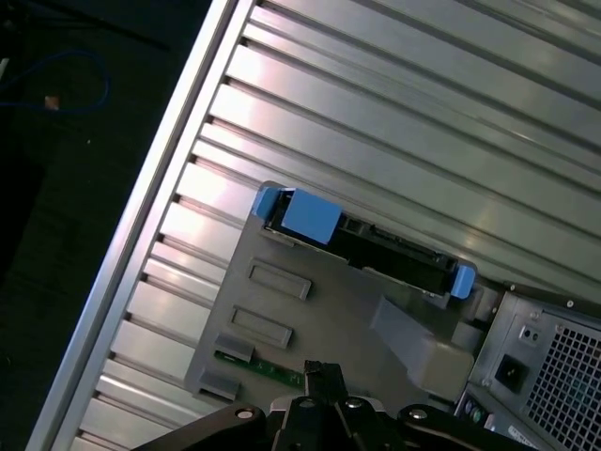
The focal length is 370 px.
Input: Depth estimate for point <19, 254>, please. I need it in m. Return JSON.
Output: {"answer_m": 1.103}
Input: Who's farther from the camera here, the disk near <376, 246> or point <32, 72>? Return JSON.
Output: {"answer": "point <32, 72>"}
Input: From the camera, how far is the stand near <310, 315>, in m? Return JSON.
Output: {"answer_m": 0.335}
Input: Let me check the distance from point <19, 254> to the disk near <376, 246>. I need it in m. Return JSON.
Output: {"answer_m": 1.271}
Input: Report the depth value at point <478, 235>. I need it in m. Return JSON.
Output: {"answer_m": 0.349}
Input: need distance the stand near <310, 315> to point <402, 58>
I need it in m. Return JSON.
Output: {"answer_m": 0.252}
